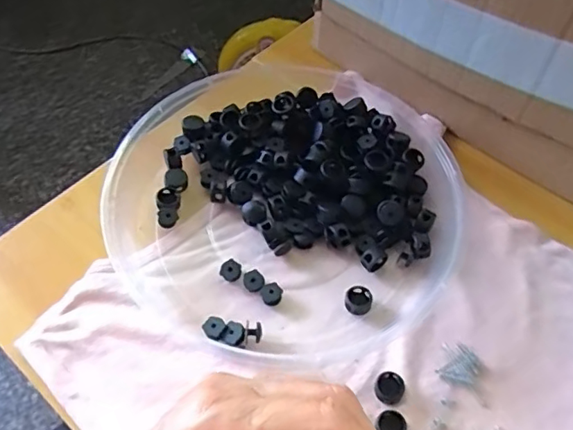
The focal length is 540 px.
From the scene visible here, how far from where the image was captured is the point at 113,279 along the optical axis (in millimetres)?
351

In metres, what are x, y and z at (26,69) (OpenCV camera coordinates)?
(-0.575, -0.321, 1.186)

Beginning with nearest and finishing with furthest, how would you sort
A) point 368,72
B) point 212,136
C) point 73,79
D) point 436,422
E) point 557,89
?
1. point 436,422
2. point 557,89
3. point 212,136
4. point 368,72
5. point 73,79

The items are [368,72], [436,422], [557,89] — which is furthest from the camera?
[368,72]

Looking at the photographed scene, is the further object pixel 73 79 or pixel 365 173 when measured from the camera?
pixel 73 79

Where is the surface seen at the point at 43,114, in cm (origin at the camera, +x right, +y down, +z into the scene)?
(-50.5, -20.8, 111.5)

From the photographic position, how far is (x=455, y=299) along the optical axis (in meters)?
0.350

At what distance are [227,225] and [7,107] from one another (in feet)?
3.065

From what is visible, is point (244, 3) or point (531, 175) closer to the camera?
point (531, 175)

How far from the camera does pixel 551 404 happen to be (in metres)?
0.316

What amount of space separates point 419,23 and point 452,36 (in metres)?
0.027

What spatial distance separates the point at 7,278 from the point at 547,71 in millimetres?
374

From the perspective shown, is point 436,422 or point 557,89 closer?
point 436,422

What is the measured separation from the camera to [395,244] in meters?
0.370

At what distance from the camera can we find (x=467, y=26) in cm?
35.2

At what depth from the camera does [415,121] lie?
416 millimetres

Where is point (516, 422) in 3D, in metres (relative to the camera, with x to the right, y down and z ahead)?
(0.133, 0.120, 0.311)

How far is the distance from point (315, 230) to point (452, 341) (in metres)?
0.113

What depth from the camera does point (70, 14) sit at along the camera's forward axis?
4.791 ft

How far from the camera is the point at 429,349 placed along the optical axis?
33.2cm

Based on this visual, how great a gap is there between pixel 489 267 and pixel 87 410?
270mm

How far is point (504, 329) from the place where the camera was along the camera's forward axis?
342mm

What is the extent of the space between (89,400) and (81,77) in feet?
3.315
